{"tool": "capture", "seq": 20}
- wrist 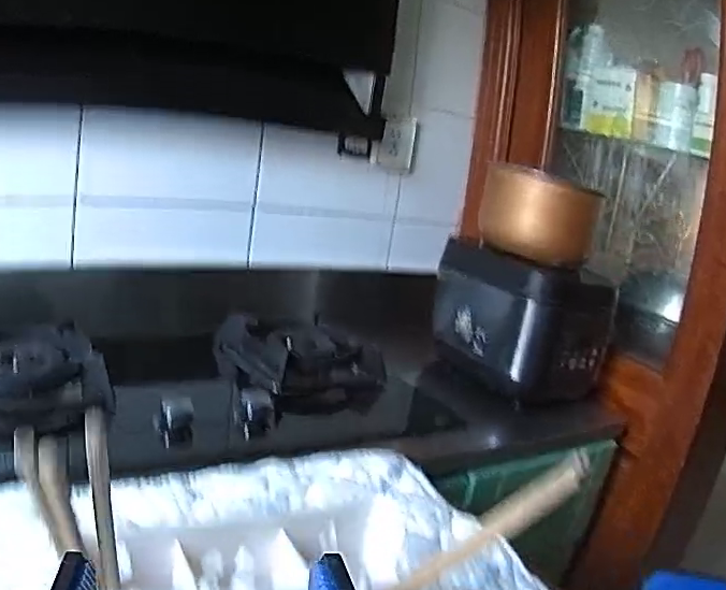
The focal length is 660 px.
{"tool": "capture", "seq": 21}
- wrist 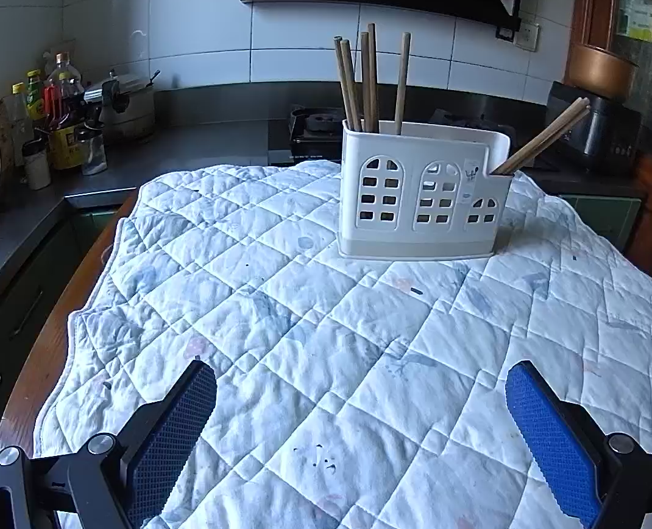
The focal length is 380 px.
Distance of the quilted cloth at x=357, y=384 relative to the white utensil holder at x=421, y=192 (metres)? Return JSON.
{"value_m": 0.207}

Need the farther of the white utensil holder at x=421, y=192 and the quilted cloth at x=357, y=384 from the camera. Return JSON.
{"value": "white utensil holder"}

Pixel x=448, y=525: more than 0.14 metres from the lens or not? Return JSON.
{"value": true}

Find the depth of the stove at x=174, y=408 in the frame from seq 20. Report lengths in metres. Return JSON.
{"value_m": 0.756}

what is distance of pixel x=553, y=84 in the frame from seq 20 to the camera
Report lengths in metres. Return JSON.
{"value_m": 1.322}

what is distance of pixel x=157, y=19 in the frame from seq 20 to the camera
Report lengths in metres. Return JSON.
{"value_m": 0.913}

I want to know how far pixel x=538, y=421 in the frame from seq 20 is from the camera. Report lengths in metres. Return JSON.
{"value_m": 1.042}

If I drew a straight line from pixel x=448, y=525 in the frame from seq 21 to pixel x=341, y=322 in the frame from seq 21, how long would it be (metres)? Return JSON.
{"value_m": 0.196}

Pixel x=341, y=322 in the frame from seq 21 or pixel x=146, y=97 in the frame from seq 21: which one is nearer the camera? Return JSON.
{"value": "pixel x=341, y=322 in the frame from seq 21"}

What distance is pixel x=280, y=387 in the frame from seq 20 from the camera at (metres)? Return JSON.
{"value_m": 0.923}

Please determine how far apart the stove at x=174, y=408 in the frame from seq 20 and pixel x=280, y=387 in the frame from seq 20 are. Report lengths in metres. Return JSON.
{"value_m": 0.199}

